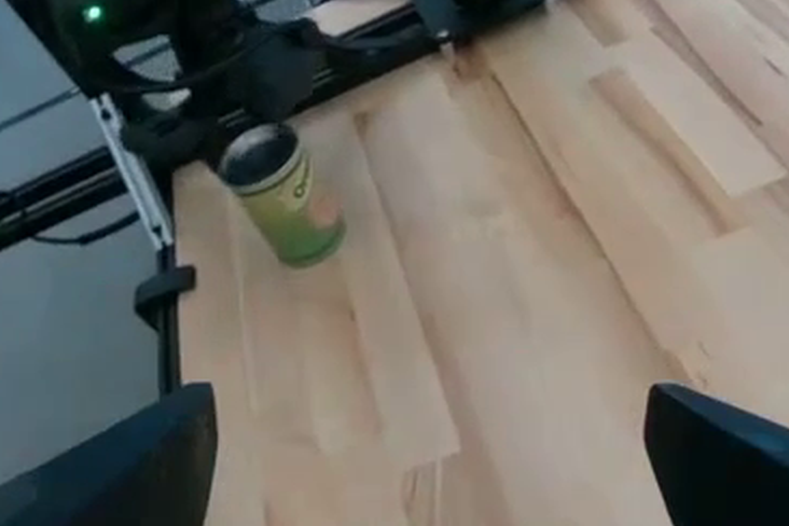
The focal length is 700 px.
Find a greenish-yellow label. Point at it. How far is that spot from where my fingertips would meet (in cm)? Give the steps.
Where the fingertips would meet: pixel (444, 409), depth ≈ 10.9 cm
Greenish-yellow label: pixel (289, 195), depth ≈ 53.2 cm
Ahead = object depth - fingertip depth = 53.2 - 10.9 = 42.3 cm
Right of the fingertips ≈ -7.6 cm
Down from the fingertips ≈ -9.0 cm
Straight-line distance = √(ahead² + right² + down²) = √(42.3² + (-7.6)² + (-9.0)²) = 43.9 cm
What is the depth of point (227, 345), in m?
0.566
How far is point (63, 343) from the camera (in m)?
2.063
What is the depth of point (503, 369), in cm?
46.6
